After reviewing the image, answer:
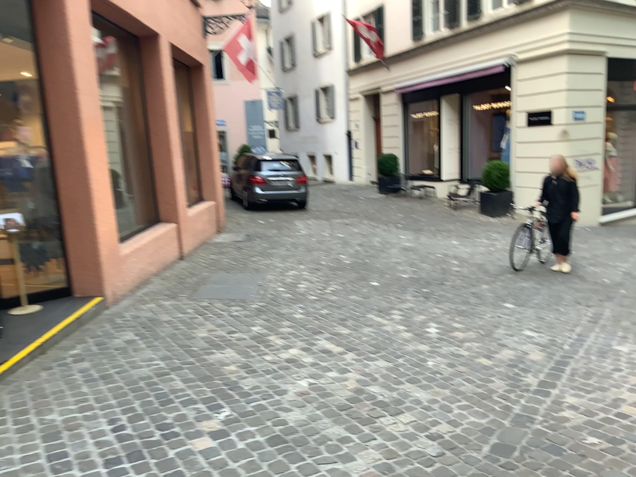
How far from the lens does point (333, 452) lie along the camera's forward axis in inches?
97.8

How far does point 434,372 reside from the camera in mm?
3543

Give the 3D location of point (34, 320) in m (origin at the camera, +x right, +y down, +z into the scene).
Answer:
(-2.21, 0.65, 4.18)

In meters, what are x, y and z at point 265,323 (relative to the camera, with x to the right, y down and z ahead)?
(-0.41, 0.73, 4.56)

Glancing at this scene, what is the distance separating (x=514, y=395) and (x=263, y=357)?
1.67 meters

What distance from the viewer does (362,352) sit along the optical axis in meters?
3.88

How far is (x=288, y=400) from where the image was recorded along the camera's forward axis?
304 centimetres

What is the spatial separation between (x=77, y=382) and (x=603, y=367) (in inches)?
137

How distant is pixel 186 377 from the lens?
3.33 m

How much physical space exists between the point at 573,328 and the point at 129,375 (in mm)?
3683

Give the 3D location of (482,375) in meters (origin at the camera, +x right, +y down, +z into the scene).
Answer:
(1.13, 0.91, 3.52)

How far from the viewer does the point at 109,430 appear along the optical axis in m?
2.65

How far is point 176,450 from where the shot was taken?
247 cm

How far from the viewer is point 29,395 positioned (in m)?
3.01

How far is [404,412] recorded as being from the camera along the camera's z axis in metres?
2.94
